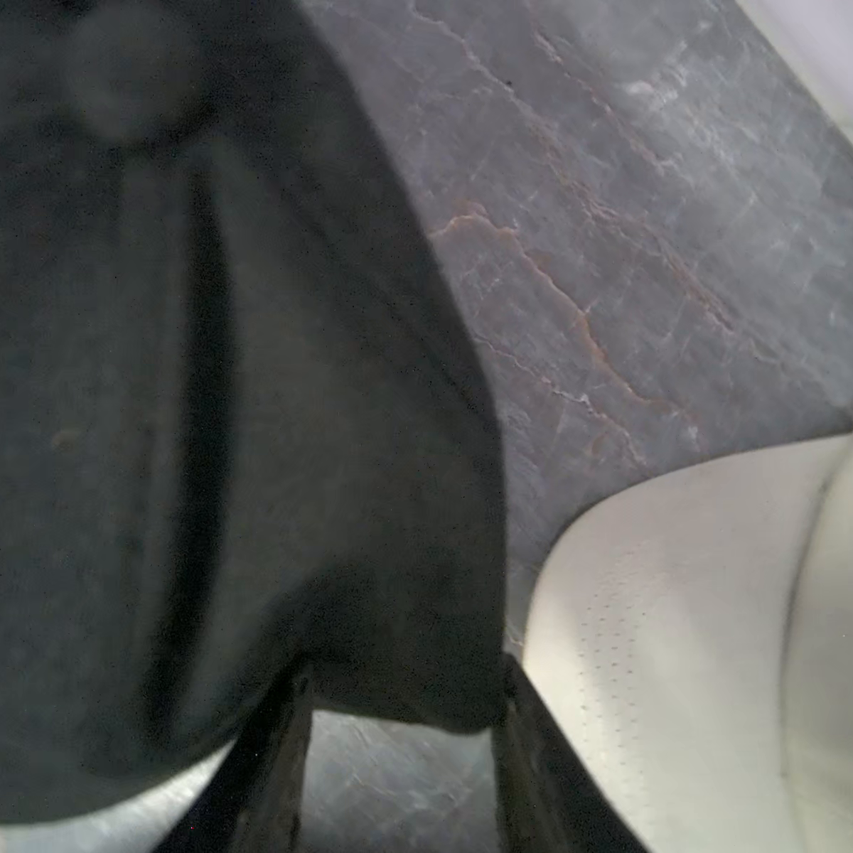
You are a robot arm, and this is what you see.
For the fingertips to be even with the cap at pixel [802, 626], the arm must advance 4.5 centimetres.
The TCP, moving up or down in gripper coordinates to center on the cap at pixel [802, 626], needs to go 3.5 centimetres down.
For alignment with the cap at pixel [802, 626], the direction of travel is right.
